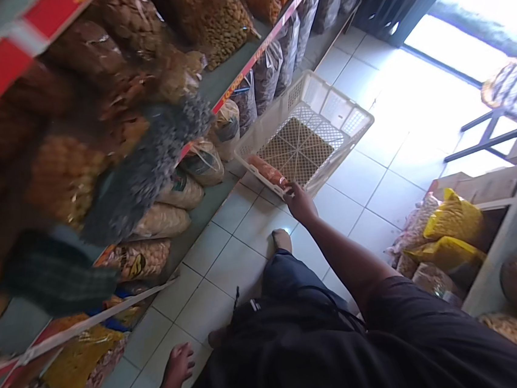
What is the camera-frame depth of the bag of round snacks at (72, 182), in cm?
47.7
